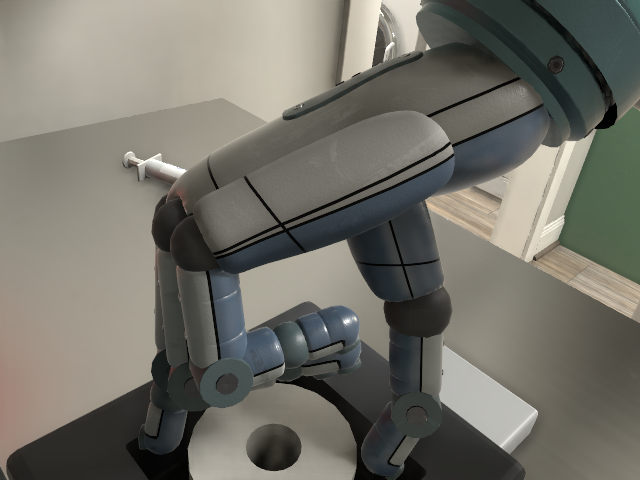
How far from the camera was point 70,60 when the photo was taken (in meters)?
0.666

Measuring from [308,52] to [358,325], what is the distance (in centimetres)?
82.7

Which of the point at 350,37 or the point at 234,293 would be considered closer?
the point at 234,293

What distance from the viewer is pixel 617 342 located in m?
0.401

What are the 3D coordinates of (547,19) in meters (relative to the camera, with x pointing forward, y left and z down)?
(0.131, -0.052, -0.050)

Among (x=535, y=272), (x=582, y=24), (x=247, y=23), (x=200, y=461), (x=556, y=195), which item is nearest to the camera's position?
(x=582, y=24)

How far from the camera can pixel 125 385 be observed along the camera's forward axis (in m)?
0.328

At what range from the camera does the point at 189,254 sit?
129 mm

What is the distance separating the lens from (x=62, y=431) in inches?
8.35

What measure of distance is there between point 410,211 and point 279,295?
0.242 meters

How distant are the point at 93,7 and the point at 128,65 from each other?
0.080 metres

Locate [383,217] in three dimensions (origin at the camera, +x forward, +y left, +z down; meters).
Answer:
(0.134, -0.015, -0.005)

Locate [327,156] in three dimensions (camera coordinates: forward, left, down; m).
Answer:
(0.130, -0.002, -0.019)

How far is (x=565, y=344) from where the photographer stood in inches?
15.52

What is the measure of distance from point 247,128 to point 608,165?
1.780m

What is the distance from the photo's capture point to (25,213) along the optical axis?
1.523 feet

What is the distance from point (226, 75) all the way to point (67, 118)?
235mm

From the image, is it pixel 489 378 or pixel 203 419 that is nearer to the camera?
pixel 203 419

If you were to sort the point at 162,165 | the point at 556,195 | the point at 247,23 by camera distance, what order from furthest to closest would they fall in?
1. the point at 556,195
2. the point at 247,23
3. the point at 162,165

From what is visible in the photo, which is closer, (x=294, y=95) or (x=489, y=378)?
(x=489, y=378)

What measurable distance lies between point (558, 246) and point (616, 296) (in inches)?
12.50

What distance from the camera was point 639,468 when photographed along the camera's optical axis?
0.314 metres

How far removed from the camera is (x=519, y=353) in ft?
1.254
